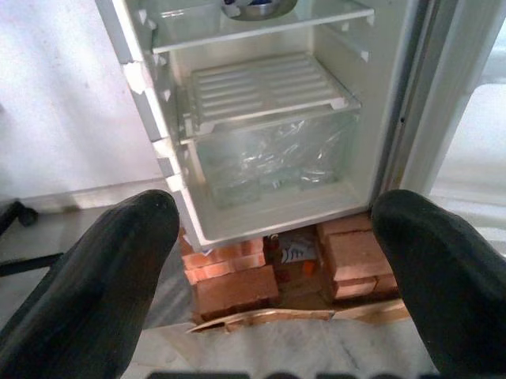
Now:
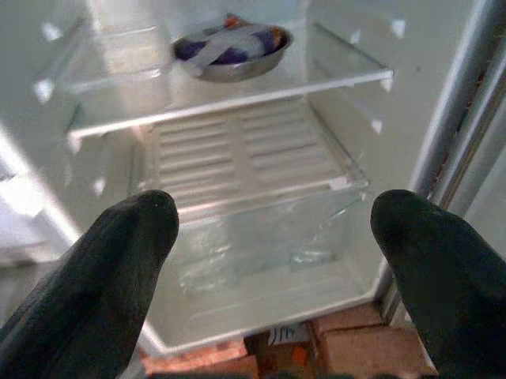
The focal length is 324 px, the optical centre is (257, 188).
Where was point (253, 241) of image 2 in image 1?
[272, 156]
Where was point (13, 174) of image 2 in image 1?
[133, 60]
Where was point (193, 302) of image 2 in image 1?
[223, 211]
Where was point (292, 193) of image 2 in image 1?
[302, 111]
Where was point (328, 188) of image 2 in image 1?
[330, 107]
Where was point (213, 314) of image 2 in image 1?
[240, 219]
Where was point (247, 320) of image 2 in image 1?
[266, 222]
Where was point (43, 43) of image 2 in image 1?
out of view
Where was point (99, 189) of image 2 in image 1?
[167, 96]
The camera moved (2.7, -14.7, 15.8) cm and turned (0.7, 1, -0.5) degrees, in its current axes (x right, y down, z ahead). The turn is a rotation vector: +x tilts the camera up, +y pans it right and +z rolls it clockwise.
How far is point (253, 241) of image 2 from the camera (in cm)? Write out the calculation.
Match in image 1: (272, 156)
Lens distortion: small
Without the rotation = (272, 156) rotated by (-0.7, -1, 0.5) degrees = (267, 160)
Shift in y = 160 − 241 = -81 px
Pixels from centre = 160 − 188 = -28 px
Depth = (focal length × move down − pixels from centre × move ahead) / shift = (324 × (-14.7) − (-28) × 15.8) / (-81) = (-4762.8 − (-442.4)) / (-81) = -4320.4 / (-81) = 53.3 cm
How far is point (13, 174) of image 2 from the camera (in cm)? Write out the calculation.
Match in image 1: (133, 60)
Lens distortion: small
Without the rotation = (133, 60) rotated by (-0.7, -1, 0.5) degrees = (128, 63)
Shift in x = 128 − 13 = 115 px
Pixels from centre = 128 − 257 = -129 px
Depth = (focal length × move right − pixels from centre × move ahead) / shift = (324 × 2.7 − (-129) × 15.8) / 115 = (874.8 − (-2038.2)) / 115 = 2913 / 115 = 25.3 cm
